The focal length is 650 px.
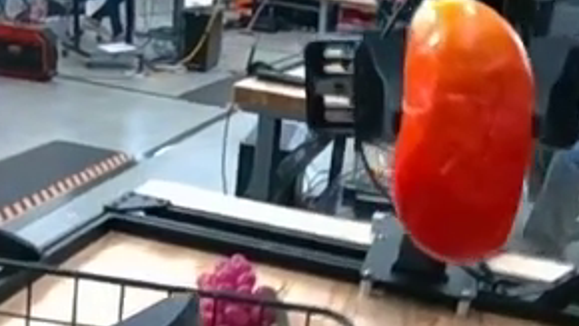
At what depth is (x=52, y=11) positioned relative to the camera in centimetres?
550.7

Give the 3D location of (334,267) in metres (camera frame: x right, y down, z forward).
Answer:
(0.051, 0.115, 0.710)

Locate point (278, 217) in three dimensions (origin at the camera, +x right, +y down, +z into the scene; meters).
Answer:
(-0.012, 0.070, 0.829)

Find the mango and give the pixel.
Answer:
[464, 125]

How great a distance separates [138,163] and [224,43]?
252.8cm

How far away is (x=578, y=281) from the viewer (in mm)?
647

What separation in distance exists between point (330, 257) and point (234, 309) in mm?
185

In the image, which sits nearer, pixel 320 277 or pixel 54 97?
pixel 320 277

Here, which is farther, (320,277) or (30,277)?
(320,277)

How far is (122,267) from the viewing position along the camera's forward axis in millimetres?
687

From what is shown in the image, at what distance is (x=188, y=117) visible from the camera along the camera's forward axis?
453.2 centimetres

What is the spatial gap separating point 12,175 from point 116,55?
8.100 ft

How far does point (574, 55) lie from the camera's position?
1.150 feet

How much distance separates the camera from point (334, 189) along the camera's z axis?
2.717 metres

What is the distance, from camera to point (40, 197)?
2973 mm

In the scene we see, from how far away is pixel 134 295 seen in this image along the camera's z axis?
63.6 cm

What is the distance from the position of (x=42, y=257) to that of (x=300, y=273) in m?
0.263
